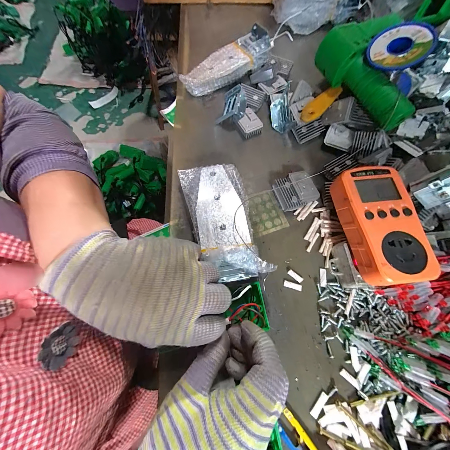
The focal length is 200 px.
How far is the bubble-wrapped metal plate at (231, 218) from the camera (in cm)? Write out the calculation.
Edges: (201, 167), (247, 278)
Actual size ≈ 15.0 cm
Size in pixels = √((247 - 201)² + (278 - 167)²) = 120 px
Distance from the camera = focal length × actual size / size in pixels = 200 × 15.0 / 120 = 25.0 cm
